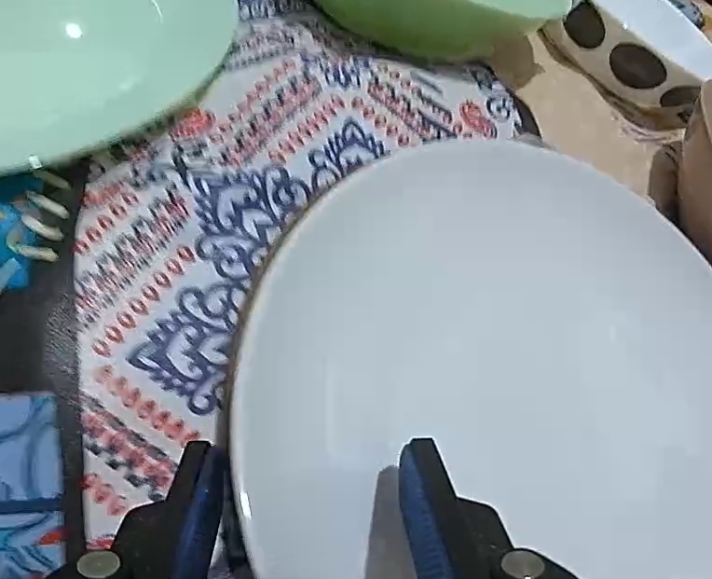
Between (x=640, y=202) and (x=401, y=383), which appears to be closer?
(x=401, y=383)

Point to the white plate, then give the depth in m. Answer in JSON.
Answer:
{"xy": [500, 364], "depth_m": 0.153}

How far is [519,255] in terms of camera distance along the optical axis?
170mm

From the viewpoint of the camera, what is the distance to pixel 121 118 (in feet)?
0.55

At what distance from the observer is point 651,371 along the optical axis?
0.17 meters

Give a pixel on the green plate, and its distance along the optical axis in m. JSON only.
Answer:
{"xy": [16, 37], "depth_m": 0.182}

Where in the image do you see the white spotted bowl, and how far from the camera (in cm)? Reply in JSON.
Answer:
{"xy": [631, 37], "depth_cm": 25.1}

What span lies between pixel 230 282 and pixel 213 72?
8.2 cm

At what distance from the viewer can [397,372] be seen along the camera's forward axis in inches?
5.39

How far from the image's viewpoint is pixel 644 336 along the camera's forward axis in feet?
0.58

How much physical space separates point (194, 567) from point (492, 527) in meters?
0.05

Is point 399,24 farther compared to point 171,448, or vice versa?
point 399,24

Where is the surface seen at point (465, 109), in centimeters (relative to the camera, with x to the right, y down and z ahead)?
(4.3, -6.9, 21.1)

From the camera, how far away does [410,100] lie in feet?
0.66

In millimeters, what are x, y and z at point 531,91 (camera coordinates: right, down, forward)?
(81, -90, 243)

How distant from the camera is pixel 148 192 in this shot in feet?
0.53

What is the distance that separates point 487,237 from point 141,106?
4.64 inches

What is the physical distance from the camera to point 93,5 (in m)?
0.20

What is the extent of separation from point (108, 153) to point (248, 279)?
0.07 metres

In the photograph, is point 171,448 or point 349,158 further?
point 349,158
